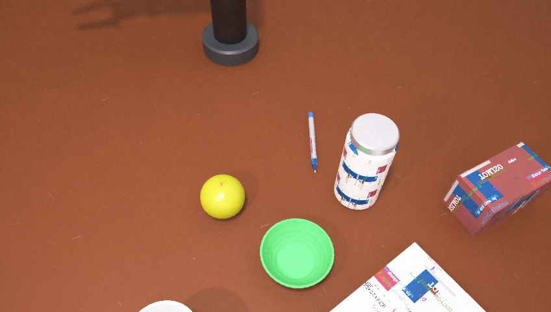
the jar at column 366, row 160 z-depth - 54.8cm
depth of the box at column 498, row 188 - 59.6cm
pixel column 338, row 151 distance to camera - 71.4cm
